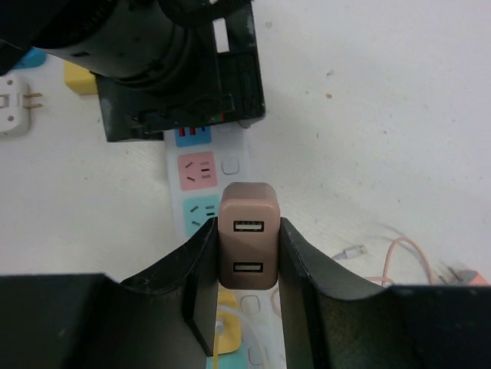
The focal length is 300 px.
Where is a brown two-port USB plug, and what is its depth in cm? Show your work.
Position in the image: (248, 246)
Endpoints: (219, 236), (278, 236)
Apparent size = 278 - 219 = 59 px
True size ≈ 2.5 cm
Distance from the camera = focal length × true size / apparent size = 300 × 2.5 / 59 = 12.7 cm
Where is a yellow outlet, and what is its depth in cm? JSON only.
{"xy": [228, 311], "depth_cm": 4.9}
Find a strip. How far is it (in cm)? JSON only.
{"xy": [201, 171], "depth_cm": 28.1}
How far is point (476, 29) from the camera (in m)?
0.344
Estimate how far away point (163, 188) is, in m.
0.308
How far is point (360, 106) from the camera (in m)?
0.327
